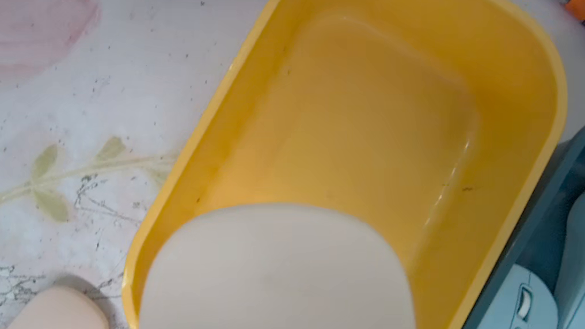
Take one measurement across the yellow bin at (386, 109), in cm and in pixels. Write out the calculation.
True span: about 16.2 cm
Edge pixels: (210, 102), (497, 258)
Apparent span = sqrt((497 - 210)^2 + (258 - 102)^2) = 327 px
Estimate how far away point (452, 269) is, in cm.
21.7
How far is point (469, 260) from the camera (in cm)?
20.7
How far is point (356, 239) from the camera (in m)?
0.078
